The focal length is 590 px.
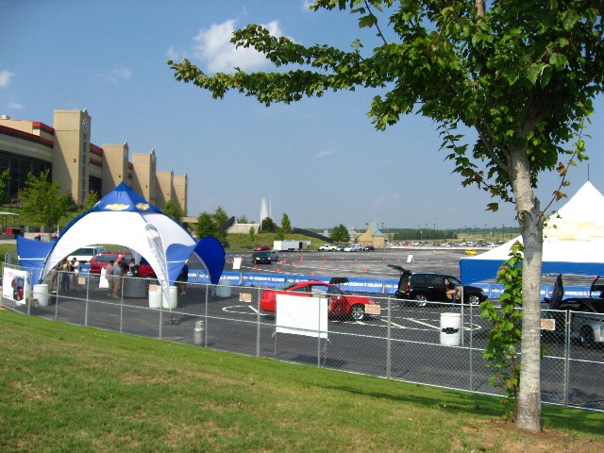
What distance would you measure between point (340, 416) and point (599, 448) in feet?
9.16

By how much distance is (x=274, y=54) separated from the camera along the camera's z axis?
789 centimetres

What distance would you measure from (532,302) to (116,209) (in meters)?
21.4

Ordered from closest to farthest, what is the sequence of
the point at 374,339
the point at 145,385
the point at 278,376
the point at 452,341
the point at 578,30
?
the point at 578,30
the point at 145,385
the point at 278,376
the point at 452,341
the point at 374,339

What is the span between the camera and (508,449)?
19.7 feet

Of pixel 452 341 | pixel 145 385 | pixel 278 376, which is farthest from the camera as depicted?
pixel 452 341

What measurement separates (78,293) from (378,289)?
1465 centimetres

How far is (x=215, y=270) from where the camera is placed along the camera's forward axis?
26875 mm

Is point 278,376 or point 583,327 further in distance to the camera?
point 583,327

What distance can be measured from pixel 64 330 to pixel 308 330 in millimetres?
6695

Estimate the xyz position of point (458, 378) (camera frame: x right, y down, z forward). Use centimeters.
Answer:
(317, 310, 1201)

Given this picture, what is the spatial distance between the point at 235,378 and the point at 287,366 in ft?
12.3

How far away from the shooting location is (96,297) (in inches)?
923

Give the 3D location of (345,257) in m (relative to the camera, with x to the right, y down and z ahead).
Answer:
(5.57, 3.90, 75.06)

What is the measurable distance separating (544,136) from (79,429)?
19.4 ft

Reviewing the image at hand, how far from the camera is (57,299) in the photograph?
19109 mm

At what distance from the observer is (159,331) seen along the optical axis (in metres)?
16.5

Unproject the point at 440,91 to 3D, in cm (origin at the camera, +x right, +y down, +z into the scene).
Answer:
(159, -156, 680)

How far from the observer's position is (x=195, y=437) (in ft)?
19.3

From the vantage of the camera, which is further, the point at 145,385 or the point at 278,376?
the point at 278,376

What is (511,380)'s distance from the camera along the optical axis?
718cm

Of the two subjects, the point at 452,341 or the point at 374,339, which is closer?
the point at 452,341

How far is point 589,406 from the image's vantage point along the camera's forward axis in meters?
10.4
